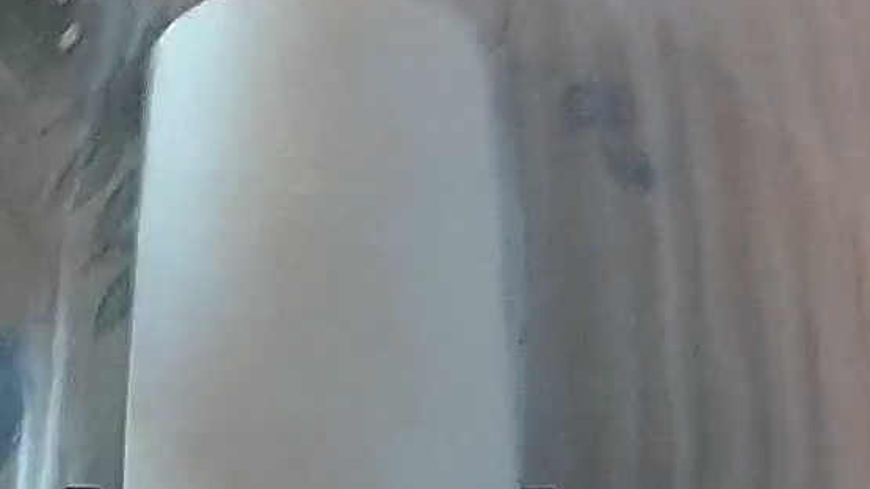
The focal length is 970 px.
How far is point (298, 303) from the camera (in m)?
0.10
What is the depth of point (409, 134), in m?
0.11
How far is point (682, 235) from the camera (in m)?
0.13
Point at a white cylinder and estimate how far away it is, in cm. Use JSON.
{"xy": [320, 384], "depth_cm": 9.9}
